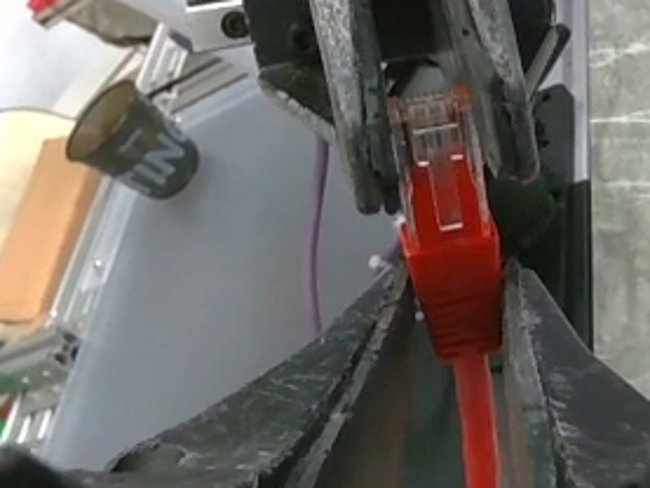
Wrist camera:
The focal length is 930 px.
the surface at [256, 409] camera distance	9.1 centimetres
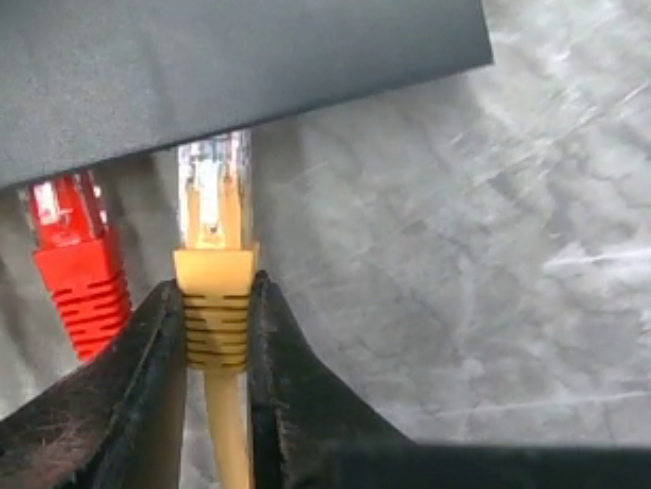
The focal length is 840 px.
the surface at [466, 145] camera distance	15.7 centimetres
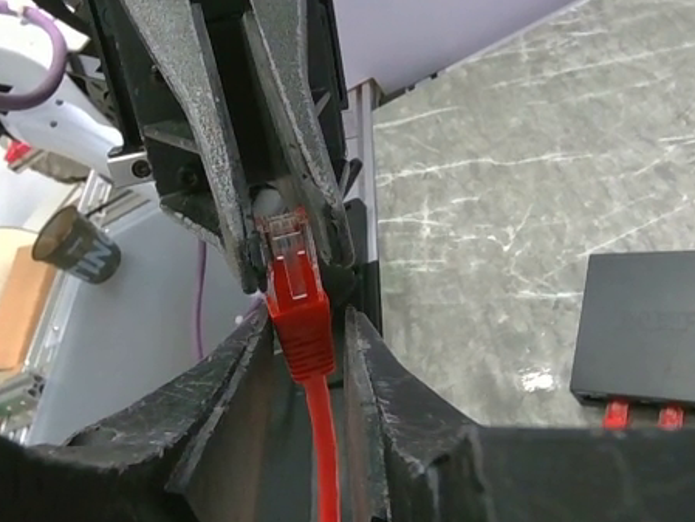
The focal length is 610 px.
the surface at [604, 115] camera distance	51.3 centimetres
